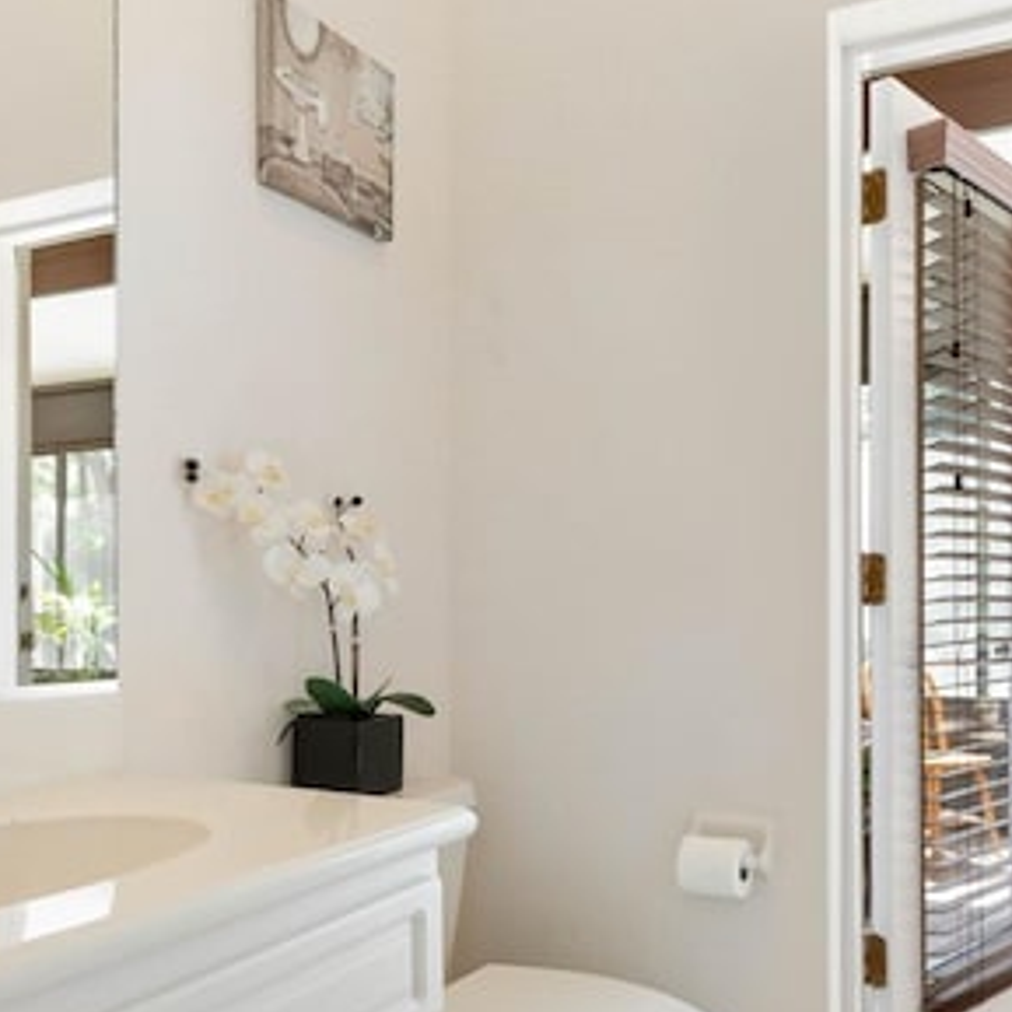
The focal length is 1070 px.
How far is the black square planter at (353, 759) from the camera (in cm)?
167.4
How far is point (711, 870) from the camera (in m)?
1.85
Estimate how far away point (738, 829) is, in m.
1.91
